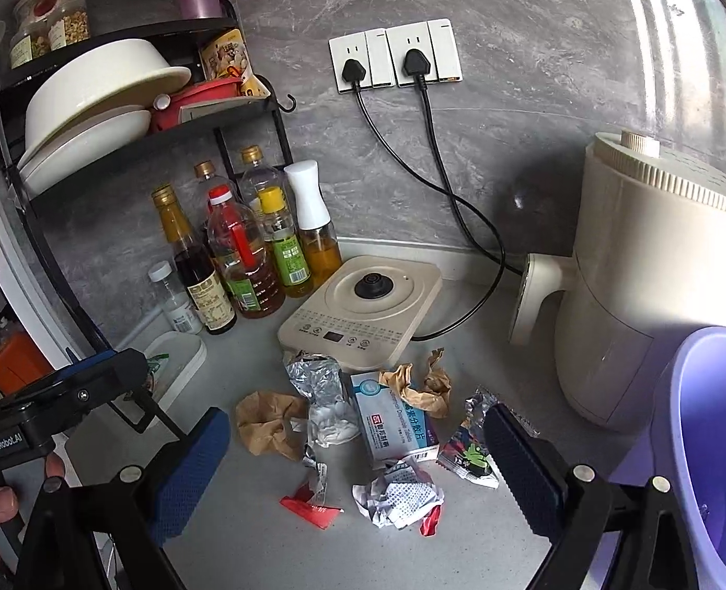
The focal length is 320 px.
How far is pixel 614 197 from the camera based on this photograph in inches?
6.80

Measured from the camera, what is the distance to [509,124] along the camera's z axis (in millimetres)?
335

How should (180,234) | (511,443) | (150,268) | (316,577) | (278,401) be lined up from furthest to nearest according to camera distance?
(150,268)
(180,234)
(278,401)
(316,577)
(511,443)

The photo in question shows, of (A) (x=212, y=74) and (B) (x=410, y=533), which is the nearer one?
(B) (x=410, y=533)

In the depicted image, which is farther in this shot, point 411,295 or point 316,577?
point 411,295

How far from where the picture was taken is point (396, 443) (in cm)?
26.4

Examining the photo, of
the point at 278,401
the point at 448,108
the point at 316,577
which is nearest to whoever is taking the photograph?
the point at 316,577

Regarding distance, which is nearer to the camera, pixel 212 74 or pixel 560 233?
pixel 560 233

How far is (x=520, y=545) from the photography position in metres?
0.18

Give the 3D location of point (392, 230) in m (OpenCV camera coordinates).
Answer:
(0.049, -0.105, 0.517)

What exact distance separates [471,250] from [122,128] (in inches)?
19.14

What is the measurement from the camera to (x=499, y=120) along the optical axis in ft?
1.11

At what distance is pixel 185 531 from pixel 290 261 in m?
0.41

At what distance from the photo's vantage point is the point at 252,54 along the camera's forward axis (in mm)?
403

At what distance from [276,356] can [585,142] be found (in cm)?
50.1

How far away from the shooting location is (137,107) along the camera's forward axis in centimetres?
24.6

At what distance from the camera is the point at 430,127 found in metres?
0.38

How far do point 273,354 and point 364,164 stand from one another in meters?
0.31

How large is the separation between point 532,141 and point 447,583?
1.567ft

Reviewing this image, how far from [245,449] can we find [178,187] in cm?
45.3

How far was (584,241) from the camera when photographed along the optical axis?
0.24 meters

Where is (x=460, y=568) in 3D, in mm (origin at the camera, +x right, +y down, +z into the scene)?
(81, 218, 180)

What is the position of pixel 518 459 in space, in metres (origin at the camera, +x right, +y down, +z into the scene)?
(0.047, 0.048, 0.078)
